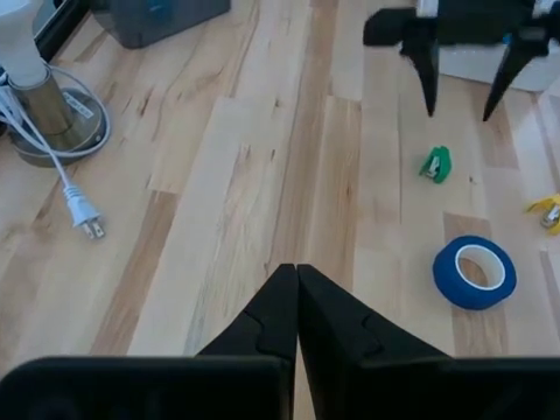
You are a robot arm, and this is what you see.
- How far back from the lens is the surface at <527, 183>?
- ~419 mm
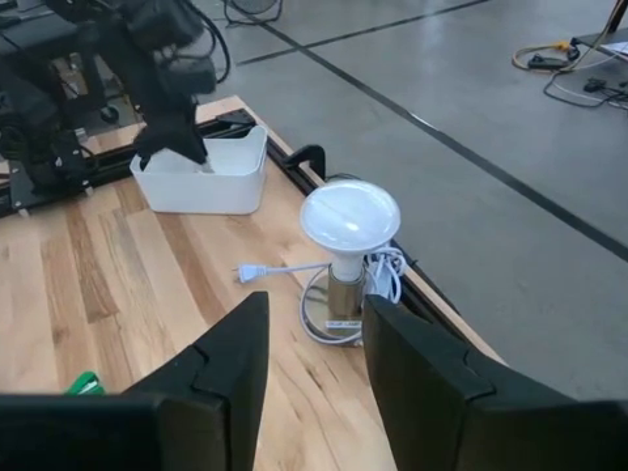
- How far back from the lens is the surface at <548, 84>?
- ~2903 mm
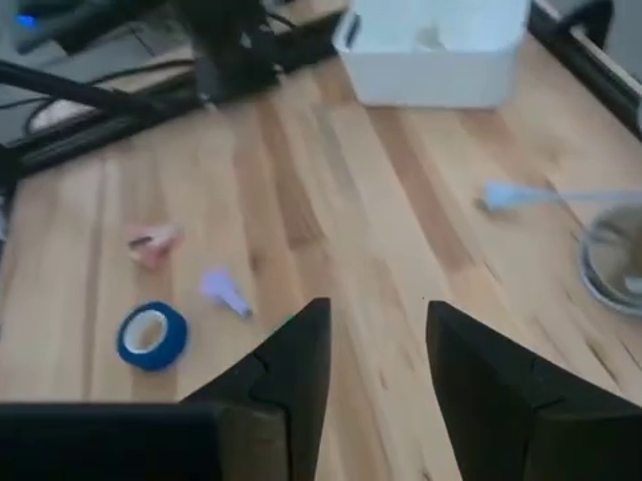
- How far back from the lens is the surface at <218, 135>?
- ~585 mm
